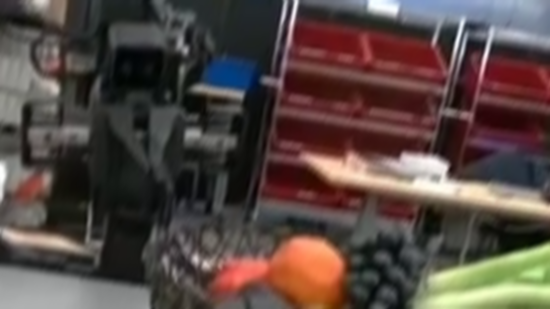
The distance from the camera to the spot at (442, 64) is 459 centimetres.
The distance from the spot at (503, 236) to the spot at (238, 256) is 292 centimetres.
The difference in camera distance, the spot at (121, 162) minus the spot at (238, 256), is -14 centimetres.
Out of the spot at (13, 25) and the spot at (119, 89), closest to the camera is the spot at (119, 89).
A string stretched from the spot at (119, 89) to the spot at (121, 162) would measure 7 centimetres.
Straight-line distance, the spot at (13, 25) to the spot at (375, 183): 153 centimetres.
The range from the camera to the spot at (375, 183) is 267 centimetres.
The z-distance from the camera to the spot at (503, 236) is 332 centimetres.
